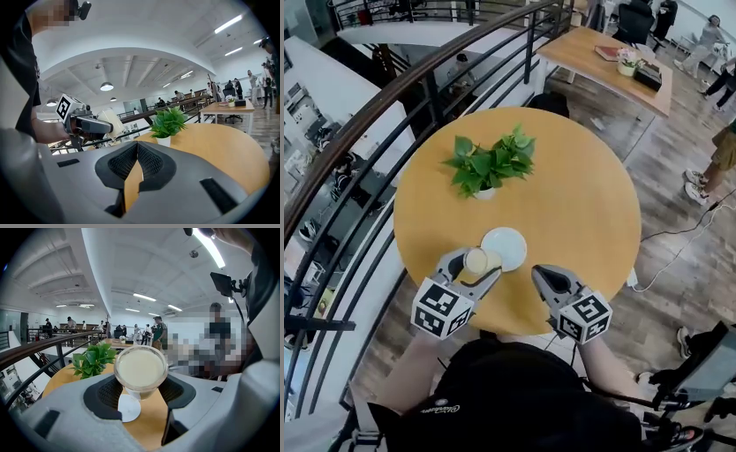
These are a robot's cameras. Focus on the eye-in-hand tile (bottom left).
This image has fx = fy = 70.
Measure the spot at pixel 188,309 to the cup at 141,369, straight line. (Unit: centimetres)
607.4 cm.

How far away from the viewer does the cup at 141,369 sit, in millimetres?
65 mm.

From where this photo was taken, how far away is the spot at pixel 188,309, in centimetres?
417.5 cm.

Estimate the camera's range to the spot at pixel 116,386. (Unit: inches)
2.7 in.

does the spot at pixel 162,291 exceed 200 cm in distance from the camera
Yes.

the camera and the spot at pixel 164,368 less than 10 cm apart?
Yes.

